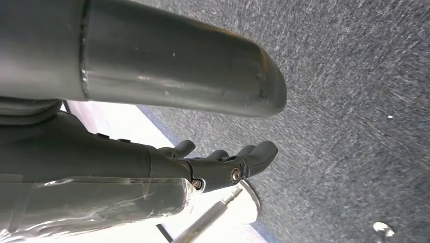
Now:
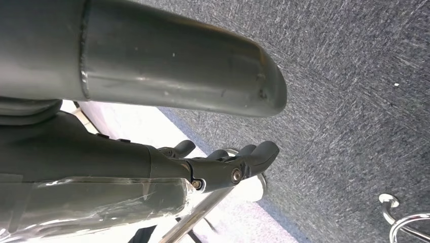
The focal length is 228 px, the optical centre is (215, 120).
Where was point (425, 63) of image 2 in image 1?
[416, 99]
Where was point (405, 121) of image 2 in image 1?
[399, 152]
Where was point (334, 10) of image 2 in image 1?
[332, 44]
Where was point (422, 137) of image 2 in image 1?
[415, 169]
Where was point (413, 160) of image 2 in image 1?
[406, 190]
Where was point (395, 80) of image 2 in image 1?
[389, 113]
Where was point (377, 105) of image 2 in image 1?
[372, 135]
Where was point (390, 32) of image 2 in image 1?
[384, 68]
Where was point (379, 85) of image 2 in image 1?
[373, 116]
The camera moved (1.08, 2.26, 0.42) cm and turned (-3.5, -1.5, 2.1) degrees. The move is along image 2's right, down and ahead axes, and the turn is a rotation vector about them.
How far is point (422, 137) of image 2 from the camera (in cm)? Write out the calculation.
In image 1: (415, 169)
Lens distortion: small
Corrected for the turn = (415, 169) rotated by (3.5, 1.5, -2.1) degrees = (425, 148)
Disparity in y = 148 - 137 = 11 px
Pixels from centre = 148 - 120 = 28 px
Depth = (focal length * move down - pixels from centre * move ahead) / disparity = (228 * 2.26 - 28 * 0.42) / 11 = (515.28 - 11.76) / 11 = 503.52 / 11 = 45.8 cm
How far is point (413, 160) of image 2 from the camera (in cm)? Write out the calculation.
In image 1: (406, 190)
Lens distortion: small
Corrected for the turn = (406, 190) rotated by (3.5, 1.5, -2.1) degrees = (415, 169)
Disparity in y = 169 - 160 = 9 px, too small to triangulate
Depth ~ 49.1 cm
